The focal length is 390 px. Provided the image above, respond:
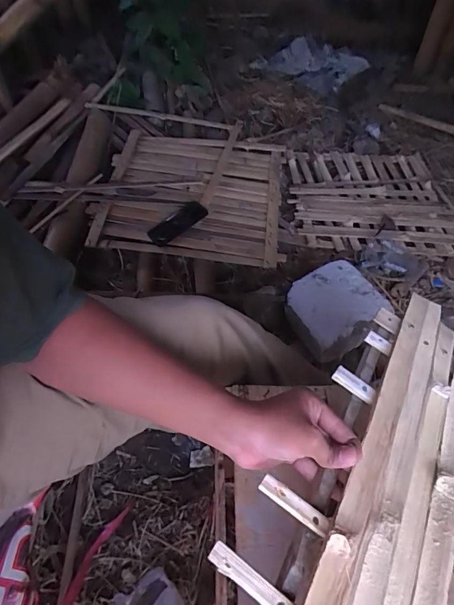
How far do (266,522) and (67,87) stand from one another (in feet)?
4.292

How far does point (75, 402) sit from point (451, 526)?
0.396 metres

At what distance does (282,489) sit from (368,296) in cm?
60.6

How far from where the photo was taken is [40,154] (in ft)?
3.617

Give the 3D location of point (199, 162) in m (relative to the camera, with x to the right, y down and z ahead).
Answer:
(-0.081, -0.412, 1.142)

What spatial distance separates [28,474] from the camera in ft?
1.460

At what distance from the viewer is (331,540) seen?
12.84 inches

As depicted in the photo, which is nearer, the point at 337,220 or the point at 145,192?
the point at 145,192

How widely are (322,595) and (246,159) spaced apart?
3.582 ft

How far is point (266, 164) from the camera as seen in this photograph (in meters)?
1.166

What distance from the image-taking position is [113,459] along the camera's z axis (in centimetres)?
76.4

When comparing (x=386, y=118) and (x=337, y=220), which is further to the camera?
(x=386, y=118)

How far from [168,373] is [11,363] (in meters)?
0.161

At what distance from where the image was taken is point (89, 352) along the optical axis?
1.265 feet

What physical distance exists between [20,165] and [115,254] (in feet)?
1.158

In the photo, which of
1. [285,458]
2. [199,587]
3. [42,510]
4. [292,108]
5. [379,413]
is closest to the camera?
[285,458]

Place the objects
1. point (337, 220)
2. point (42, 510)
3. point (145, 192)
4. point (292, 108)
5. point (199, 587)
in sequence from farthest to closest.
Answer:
1. point (292, 108)
2. point (337, 220)
3. point (145, 192)
4. point (199, 587)
5. point (42, 510)

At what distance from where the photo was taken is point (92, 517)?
2.286ft

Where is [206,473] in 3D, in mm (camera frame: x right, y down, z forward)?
(-39, 335, 761)

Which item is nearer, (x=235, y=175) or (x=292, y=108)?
(x=235, y=175)

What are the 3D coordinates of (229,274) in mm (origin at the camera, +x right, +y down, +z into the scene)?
(6, -74, 1026)

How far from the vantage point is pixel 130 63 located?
1450mm

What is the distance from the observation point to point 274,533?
16.05 inches
